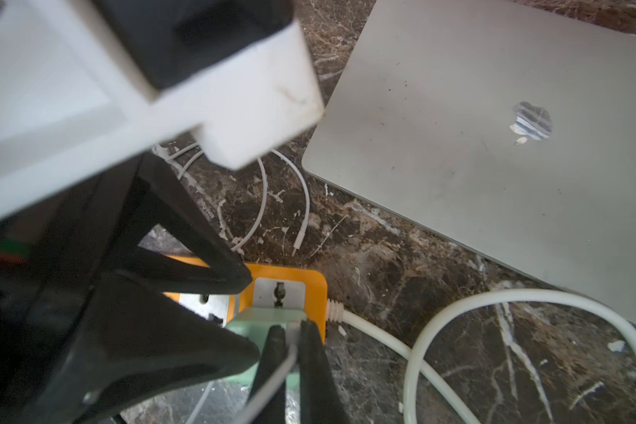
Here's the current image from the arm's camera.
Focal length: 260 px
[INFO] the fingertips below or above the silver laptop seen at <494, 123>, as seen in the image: Below.
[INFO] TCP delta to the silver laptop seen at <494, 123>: Right 15.7 cm, up 3.9 cm and forward 14.3 cm.
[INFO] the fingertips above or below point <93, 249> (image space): Below.
